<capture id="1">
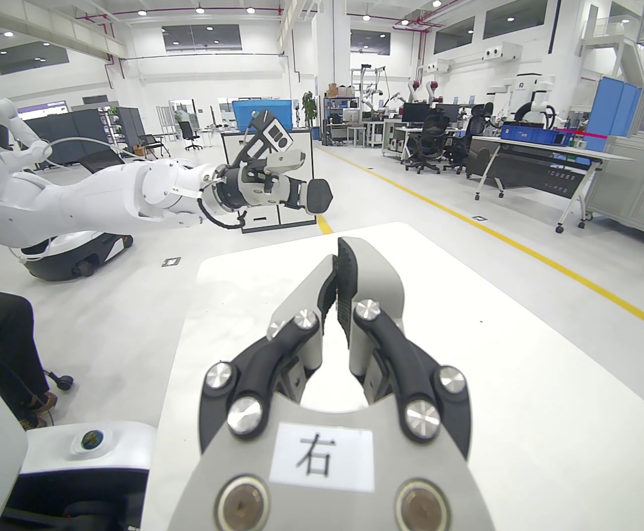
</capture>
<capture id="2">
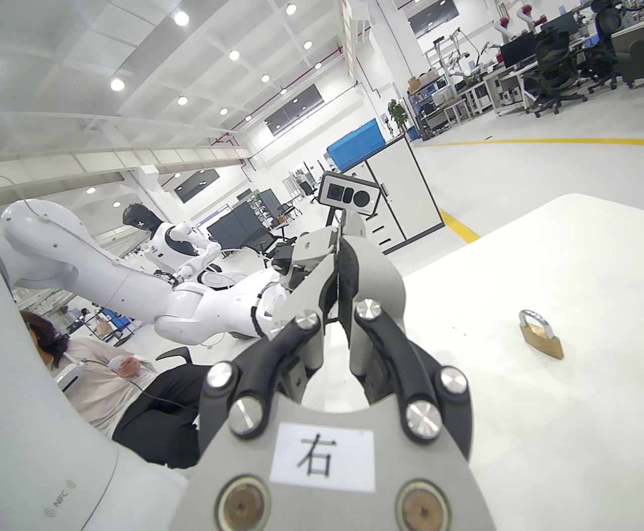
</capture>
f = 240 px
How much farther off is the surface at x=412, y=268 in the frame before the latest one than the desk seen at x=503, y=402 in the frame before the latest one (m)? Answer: Around 0.25 m
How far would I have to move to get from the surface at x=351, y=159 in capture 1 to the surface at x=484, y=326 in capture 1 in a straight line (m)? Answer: Around 5.63 m
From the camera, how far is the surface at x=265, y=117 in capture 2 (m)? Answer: Around 6.16 m
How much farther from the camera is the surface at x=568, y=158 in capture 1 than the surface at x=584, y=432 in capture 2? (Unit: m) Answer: 1.87 m
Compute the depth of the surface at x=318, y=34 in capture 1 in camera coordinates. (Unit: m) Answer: Around 4.86 m
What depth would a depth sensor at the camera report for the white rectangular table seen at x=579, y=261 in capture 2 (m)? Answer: Around 0.32 m
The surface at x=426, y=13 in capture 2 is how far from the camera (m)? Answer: Around 5.03 m
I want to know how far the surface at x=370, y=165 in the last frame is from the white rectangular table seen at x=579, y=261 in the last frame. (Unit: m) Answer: Around 1.90 m
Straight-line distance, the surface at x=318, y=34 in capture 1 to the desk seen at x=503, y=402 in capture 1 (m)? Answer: Around 6.97 m
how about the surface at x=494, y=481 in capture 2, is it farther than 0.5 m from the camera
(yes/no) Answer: No
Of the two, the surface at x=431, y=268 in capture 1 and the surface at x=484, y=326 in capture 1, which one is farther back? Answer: The surface at x=431, y=268 in capture 1
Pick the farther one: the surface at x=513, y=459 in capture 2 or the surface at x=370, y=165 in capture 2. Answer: The surface at x=370, y=165 in capture 2
